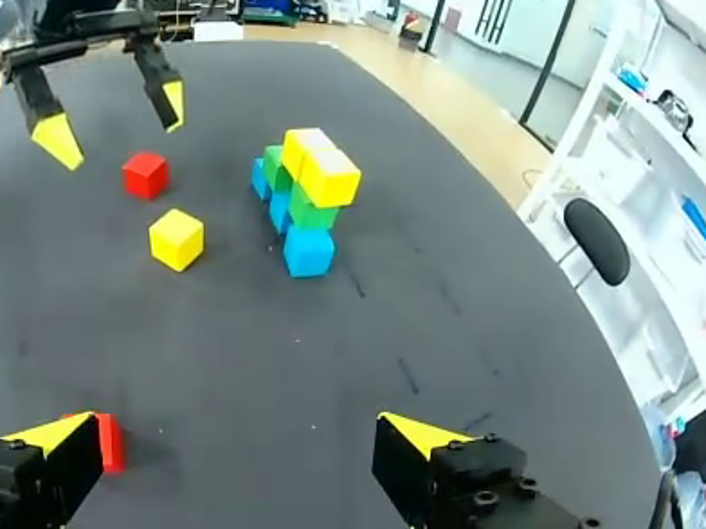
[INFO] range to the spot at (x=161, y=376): 212 millimeters
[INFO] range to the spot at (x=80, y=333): 208 millimeters
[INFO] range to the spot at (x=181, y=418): 200 millimeters
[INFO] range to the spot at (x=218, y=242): 300 millimeters
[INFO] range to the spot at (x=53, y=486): 52 millimeters
